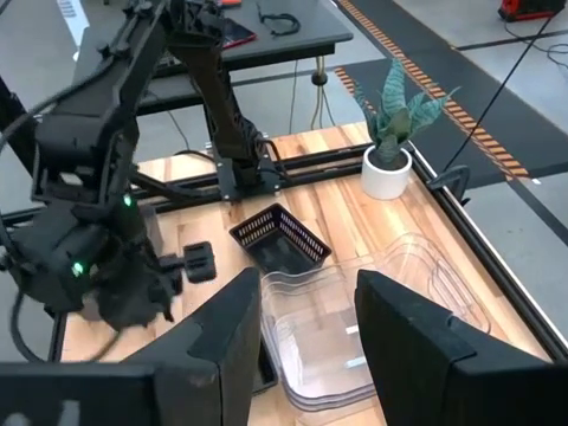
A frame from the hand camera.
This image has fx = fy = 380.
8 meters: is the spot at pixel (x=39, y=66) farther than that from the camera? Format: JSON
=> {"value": false}
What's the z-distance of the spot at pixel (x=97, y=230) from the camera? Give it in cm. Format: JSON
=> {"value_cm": 33.2}
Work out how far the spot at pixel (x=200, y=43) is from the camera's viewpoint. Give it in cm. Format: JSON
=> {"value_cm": 49.9}
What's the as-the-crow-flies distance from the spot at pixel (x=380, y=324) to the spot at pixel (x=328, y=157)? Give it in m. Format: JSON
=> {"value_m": 0.834}
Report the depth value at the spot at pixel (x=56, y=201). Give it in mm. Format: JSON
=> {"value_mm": 322}
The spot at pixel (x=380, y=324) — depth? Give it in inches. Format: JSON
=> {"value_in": 3.4}
